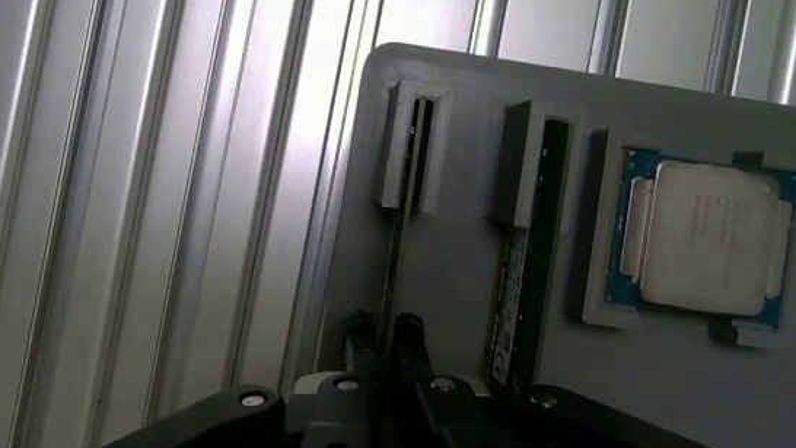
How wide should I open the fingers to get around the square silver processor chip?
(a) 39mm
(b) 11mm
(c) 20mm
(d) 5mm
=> a
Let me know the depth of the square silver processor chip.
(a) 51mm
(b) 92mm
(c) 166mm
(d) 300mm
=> c
